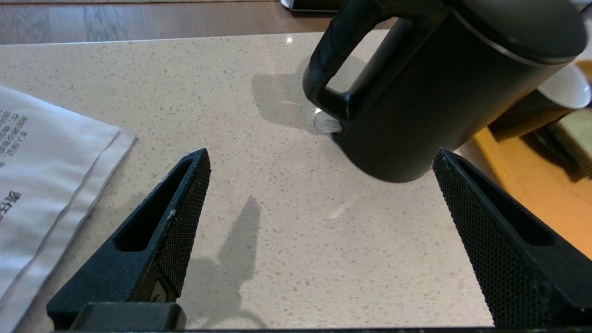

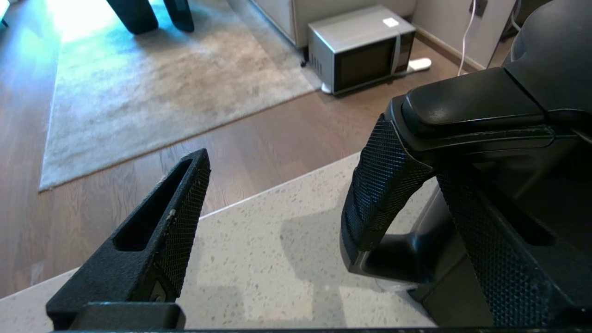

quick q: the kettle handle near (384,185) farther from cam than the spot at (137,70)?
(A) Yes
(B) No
(B) No
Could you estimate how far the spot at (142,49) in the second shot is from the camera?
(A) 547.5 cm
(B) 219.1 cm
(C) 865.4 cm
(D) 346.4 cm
(B) 219.1 cm
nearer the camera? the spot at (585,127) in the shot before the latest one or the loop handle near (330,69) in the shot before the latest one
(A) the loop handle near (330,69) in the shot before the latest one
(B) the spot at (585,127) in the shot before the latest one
(A) the loop handle near (330,69) in the shot before the latest one
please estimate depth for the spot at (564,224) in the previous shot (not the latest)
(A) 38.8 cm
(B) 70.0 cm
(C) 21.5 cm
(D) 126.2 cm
(A) 38.8 cm
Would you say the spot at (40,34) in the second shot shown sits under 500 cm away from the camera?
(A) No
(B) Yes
(B) Yes
